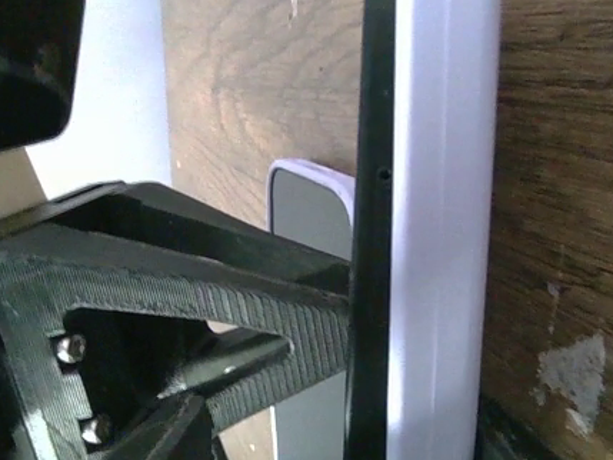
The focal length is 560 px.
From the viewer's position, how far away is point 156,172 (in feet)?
2.03

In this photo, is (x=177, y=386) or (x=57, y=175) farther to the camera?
(x=57, y=175)

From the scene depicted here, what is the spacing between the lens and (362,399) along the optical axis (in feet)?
0.25

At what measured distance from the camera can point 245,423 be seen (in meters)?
0.37

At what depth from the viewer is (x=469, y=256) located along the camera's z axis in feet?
0.21

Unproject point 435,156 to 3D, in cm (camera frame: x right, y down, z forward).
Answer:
(1.5, -0.8, 6.2)

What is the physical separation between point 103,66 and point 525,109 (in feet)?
1.79

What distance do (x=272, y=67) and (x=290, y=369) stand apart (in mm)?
149

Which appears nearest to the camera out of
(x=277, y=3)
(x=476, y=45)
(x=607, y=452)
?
(x=476, y=45)

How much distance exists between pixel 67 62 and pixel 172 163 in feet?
1.32

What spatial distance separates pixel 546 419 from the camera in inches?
4.16

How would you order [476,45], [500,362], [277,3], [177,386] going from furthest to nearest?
1. [277,3]
2. [177,386]
3. [500,362]
4. [476,45]

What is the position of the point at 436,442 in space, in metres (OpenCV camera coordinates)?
(0.017, 0.028, 0.072)

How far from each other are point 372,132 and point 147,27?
0.56m

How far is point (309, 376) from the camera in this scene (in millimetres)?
125

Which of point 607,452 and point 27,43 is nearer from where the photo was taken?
point 607,452

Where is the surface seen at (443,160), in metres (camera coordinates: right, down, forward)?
(0.016, -0.008, 0.062)

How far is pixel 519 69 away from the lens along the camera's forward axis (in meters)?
0.10

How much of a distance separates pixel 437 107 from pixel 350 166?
0.11 meters

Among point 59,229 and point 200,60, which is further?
point 200,60

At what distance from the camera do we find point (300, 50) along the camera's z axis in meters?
0.20

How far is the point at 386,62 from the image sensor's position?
6.4cm

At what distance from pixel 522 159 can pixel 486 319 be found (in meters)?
0.04
